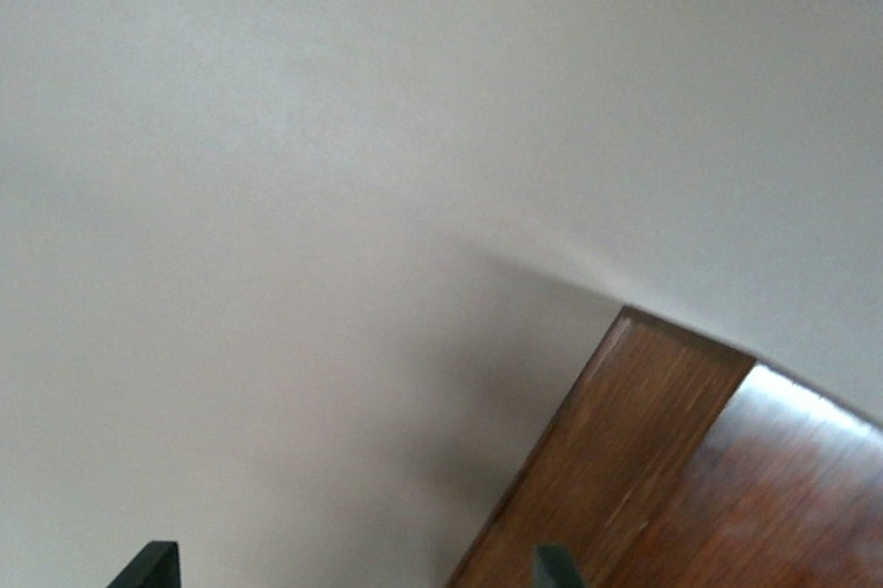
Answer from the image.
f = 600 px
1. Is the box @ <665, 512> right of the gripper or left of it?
right
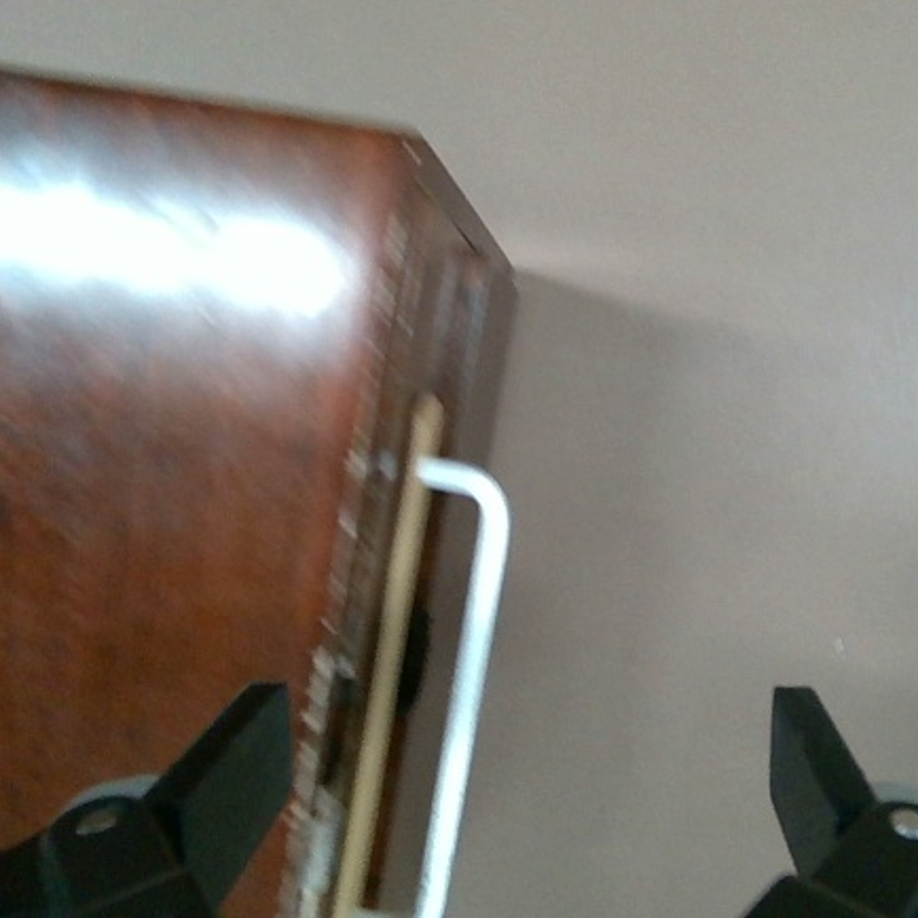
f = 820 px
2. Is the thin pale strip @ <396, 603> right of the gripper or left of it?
left
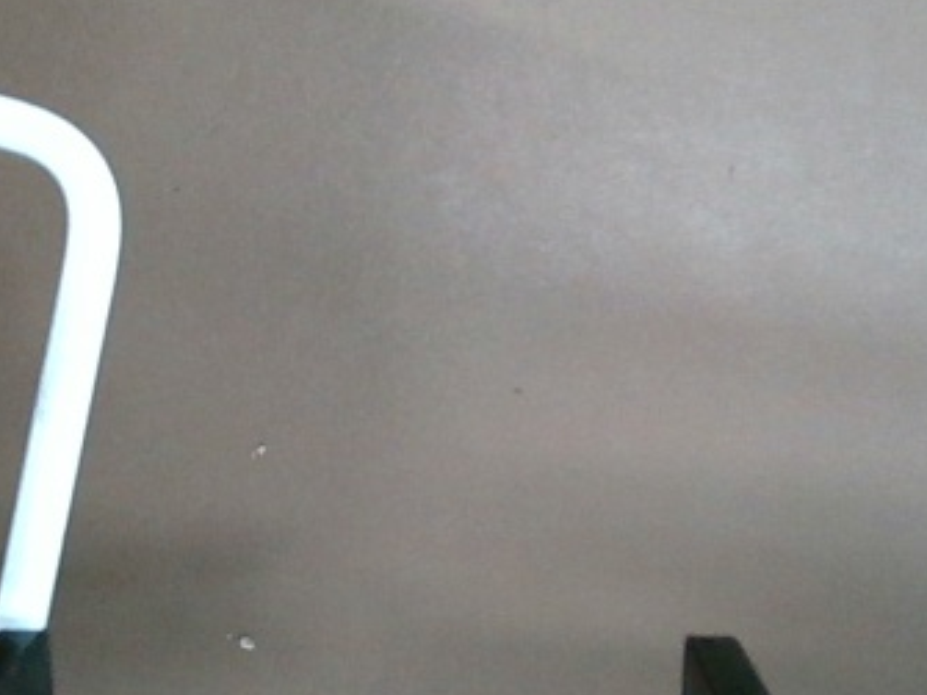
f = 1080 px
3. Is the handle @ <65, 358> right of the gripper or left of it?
left
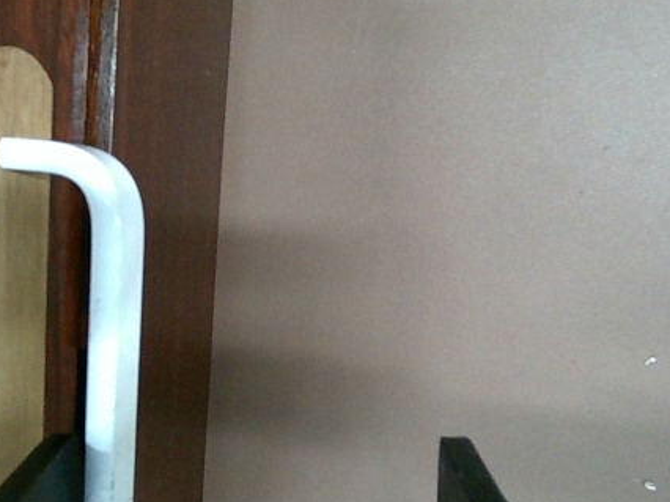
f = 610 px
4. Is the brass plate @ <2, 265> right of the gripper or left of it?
left
